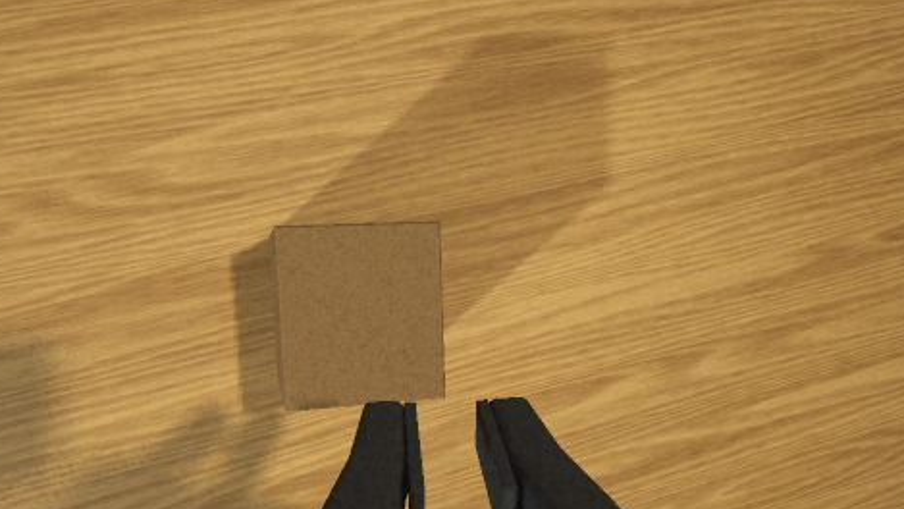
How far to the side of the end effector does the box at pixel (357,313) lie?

20 millimeters to the left, roughly.

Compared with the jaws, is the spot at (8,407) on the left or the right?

Left!

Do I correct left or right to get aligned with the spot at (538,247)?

Right, I think.

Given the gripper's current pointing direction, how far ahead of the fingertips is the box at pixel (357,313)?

Roughly 95 millimeters.

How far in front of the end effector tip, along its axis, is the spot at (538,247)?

It's 185 millimeters.

